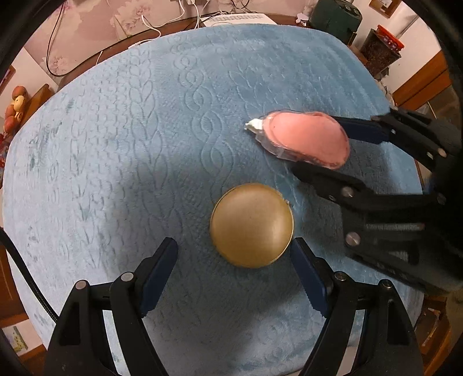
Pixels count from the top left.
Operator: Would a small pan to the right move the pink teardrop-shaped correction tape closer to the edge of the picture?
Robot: no
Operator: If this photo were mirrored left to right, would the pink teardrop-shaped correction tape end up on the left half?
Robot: yes
